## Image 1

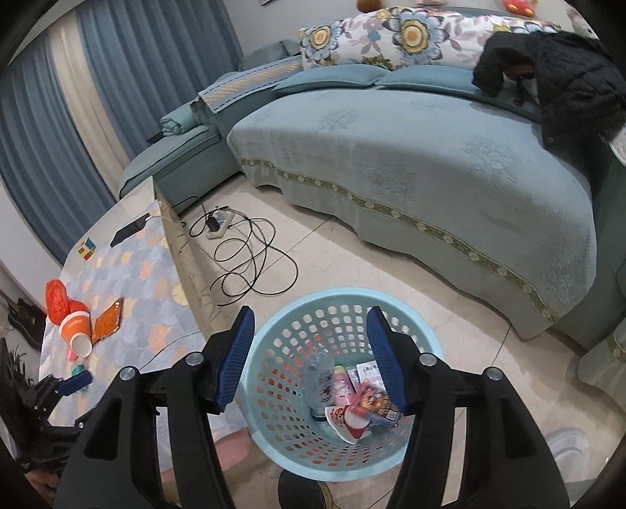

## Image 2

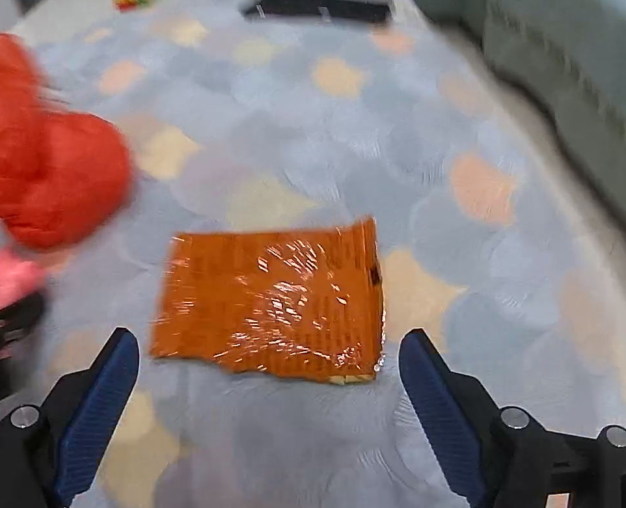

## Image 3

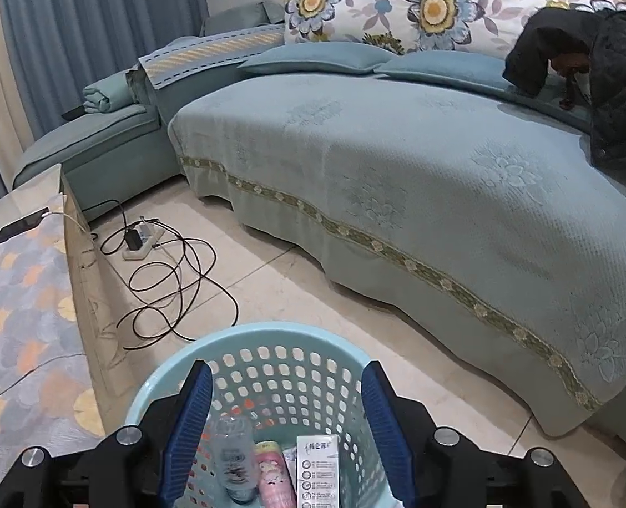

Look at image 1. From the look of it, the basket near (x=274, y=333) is 342 millimeters from the camera.
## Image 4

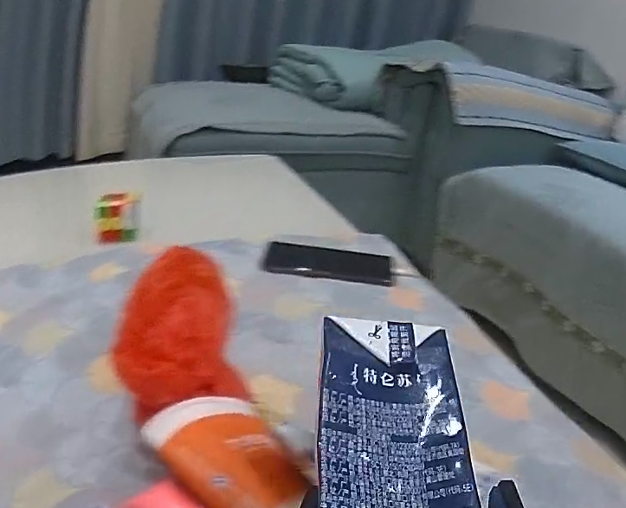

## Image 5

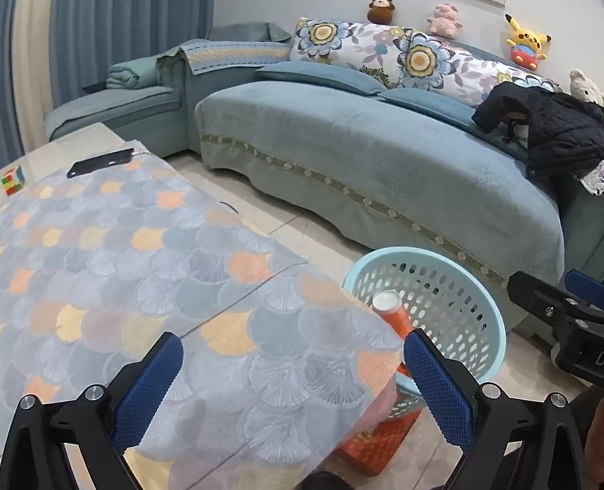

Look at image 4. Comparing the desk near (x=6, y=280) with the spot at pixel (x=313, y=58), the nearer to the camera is the desk near (x=6, y=280).
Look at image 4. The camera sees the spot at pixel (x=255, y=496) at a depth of 274 millimeters.
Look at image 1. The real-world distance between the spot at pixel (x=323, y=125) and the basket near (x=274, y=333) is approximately 588 millimeters.
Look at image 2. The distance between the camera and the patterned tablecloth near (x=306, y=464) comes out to 148 millimeters.
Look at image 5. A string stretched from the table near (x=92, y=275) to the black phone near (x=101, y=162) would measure 365 millimeters.
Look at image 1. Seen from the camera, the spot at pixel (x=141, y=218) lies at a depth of 592 millimeters.
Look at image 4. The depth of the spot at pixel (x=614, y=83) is 1785 millimeters.
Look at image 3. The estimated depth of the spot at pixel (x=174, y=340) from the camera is 780 millimeters.
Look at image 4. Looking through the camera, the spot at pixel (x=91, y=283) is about 581 millimeters away.
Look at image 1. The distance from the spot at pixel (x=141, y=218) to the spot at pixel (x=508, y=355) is 1120 millimeters.
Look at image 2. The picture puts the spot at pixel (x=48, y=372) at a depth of 168 millimeters.
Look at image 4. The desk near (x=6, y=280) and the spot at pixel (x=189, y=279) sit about 367 millimeters from each other.
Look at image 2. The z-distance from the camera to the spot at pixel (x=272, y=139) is 260 millimeters.
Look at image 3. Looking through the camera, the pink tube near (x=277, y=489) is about 380 millimeters away.
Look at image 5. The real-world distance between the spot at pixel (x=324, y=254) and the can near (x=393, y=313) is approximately 484 millimeters.
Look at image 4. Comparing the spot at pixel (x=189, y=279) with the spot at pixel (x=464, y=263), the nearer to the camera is the spot at pixel (x=189, y=279).
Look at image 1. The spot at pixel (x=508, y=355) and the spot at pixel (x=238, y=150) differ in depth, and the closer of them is the spot at pixel (x=508, y=355).
